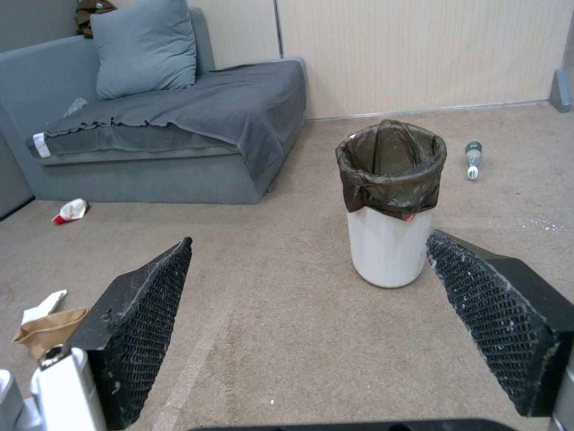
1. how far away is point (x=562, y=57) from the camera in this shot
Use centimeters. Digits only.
121.2
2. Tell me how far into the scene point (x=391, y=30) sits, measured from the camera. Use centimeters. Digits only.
134.3
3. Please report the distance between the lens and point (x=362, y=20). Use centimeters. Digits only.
136.1
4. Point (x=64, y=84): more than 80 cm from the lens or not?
Yes.
